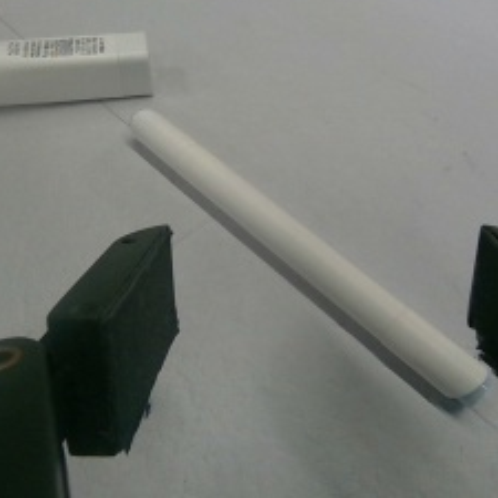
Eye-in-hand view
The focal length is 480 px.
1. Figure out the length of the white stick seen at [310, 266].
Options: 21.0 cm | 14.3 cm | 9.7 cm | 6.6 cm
14.3 cm
